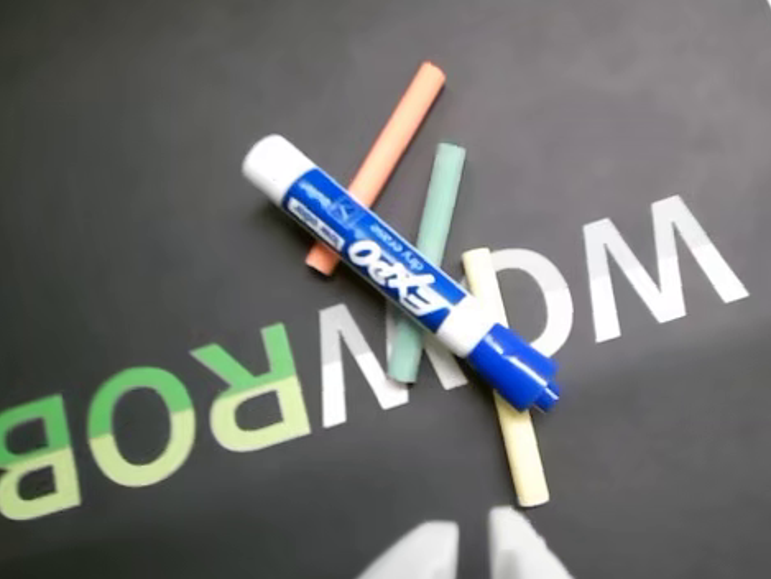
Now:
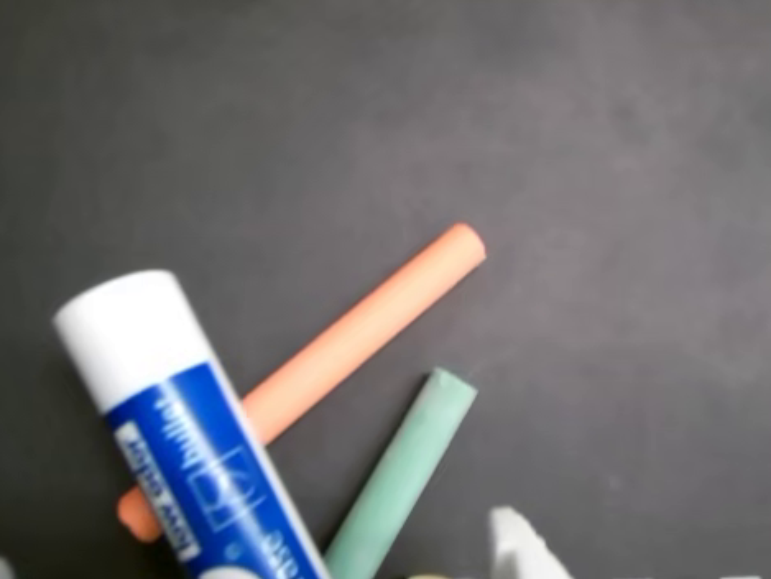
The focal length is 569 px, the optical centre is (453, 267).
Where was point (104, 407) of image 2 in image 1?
[278, 201]
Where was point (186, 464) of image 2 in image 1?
[324, 207]
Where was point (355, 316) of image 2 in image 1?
[384, 131]
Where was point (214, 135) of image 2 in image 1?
[278, 72]
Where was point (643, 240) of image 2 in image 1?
[541, 28]
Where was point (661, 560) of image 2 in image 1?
[610, 205]
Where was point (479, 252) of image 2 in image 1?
[441, 75]
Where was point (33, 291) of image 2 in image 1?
[226, 185]
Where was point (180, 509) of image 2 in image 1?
[328, 226]
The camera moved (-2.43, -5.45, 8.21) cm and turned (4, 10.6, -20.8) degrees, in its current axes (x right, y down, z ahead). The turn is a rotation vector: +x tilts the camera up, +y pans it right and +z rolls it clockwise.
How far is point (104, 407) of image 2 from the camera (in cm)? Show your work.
Match in image 1: (278, 201)
Lens distortion: small
Without the rotation = (278, 201) rotated by (-4, -10.6, 20.8) degrees = (190, 156)
Parallax in y = 156 - 407 = -251 px
Pixels from centre = 156 - 267 = -111 px
Depth = (focal length * move down - pixels from centre * move ahead) / parallax = (569 * (-5.45) - (-111) * 8.21) / (-251) = (-3101.05 - (-911.31)) / (-251) = -2189.74 / (-251) = 8.7 cm
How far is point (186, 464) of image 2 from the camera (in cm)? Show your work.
Match in image 1: (324, 207)
Lens distortion: small
Without the rotation = (324, 207) rotated by (-4, -10.6, 20.8) degrees = (236, 180)
Parallax in y = 180 - 464 = -284 px
Pixels from centre = 180 - 267 = -87 px
Depth = (focal length * move down - pixels from centre * move ahead) / parallax = (569 * (-5.45) - (-87) * 8.21) / (-284) = (-3101.05 - (-714.27)) / (-284) = -2386.78 / (-284) = 8.4 cm
